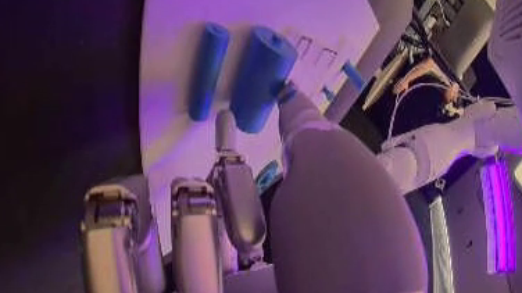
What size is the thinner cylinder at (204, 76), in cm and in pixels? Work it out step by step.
True size ≈ 4.8 cm
Edges: (194, 119), (218, 25)
Size in the image = √((218 - 194)² + (119 - 25)²) = 97 px
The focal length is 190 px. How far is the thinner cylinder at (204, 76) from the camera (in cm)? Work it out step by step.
Distance = focal length · true size / size in the image = 190 · 4.8 / 97 = 9.4 cm
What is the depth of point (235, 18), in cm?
9.8
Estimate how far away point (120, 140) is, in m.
0.095
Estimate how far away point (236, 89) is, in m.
0.134
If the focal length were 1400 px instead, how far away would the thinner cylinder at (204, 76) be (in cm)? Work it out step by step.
Distance = focal length · true size / size in the image = 1400 · 4.8 / 97 = 69.3 cm
